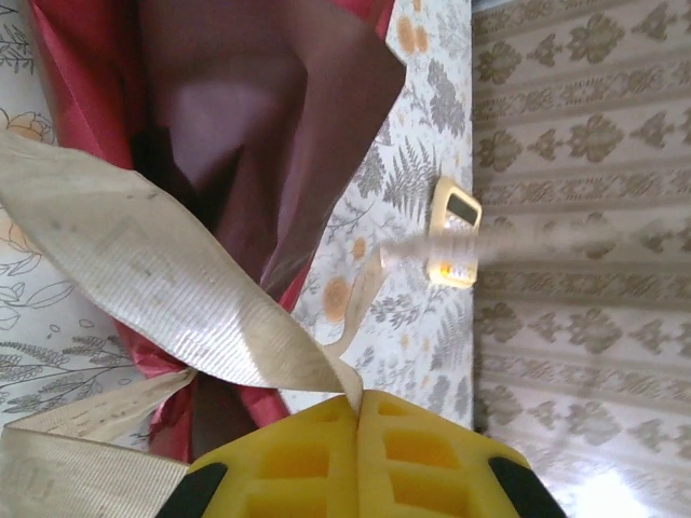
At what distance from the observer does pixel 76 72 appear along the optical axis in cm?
14.7

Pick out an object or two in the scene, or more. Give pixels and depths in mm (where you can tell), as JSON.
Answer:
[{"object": "ribbon", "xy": [163, 290], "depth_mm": 96}, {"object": "calculator", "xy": [454, 233]}, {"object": "paper", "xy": [269, 118], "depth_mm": 151}]

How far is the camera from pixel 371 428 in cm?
7.3

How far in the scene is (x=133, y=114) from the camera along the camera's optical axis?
0.181 meters

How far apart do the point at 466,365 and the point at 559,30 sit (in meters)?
0.520

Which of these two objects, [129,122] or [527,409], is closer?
[129,122]

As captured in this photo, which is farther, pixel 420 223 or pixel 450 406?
pixel 450 406

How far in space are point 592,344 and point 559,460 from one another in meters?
0.193

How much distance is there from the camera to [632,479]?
0.593 meters

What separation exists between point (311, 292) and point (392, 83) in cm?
19.7

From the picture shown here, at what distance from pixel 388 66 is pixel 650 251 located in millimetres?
571

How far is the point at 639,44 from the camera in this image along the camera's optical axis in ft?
1.857

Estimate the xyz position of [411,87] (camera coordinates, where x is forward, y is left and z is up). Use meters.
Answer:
(0.471, -0.070, 0.193)

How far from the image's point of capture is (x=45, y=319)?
0.185 m

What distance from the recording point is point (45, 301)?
185mm

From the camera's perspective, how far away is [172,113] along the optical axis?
167 millimetres

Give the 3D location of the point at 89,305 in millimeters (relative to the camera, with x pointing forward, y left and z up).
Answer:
(200, 125, -22)

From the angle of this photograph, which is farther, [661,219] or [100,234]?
[661,219]
